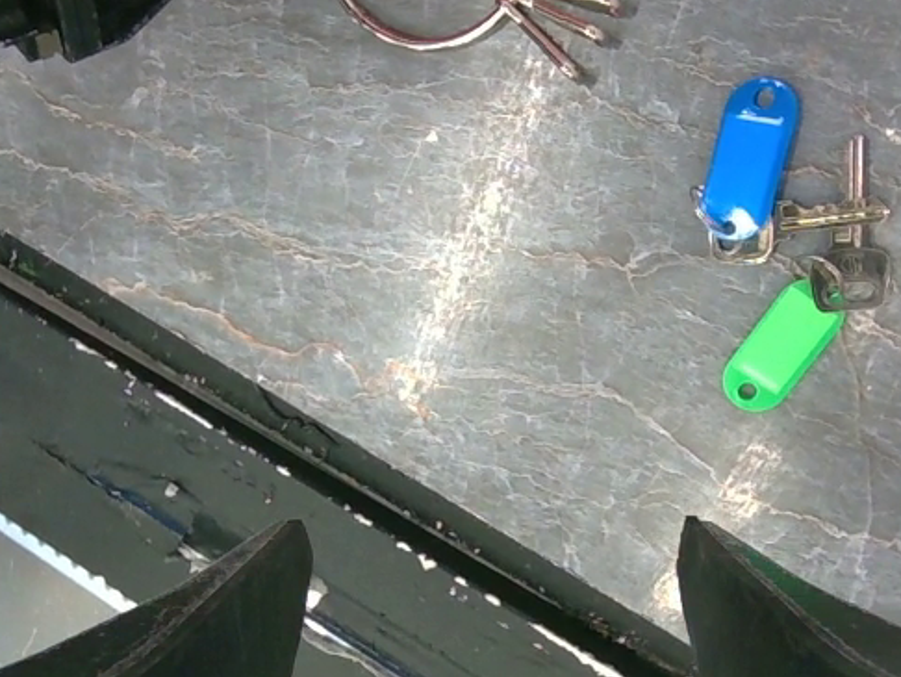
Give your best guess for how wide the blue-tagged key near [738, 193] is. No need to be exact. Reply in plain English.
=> Looks like 2 centimeters.
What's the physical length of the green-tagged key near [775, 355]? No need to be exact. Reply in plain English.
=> 4 centimeters, roughly.
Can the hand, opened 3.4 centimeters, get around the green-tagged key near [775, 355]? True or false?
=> true
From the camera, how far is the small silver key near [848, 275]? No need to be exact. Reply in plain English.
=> 25 centimeters, roughly.
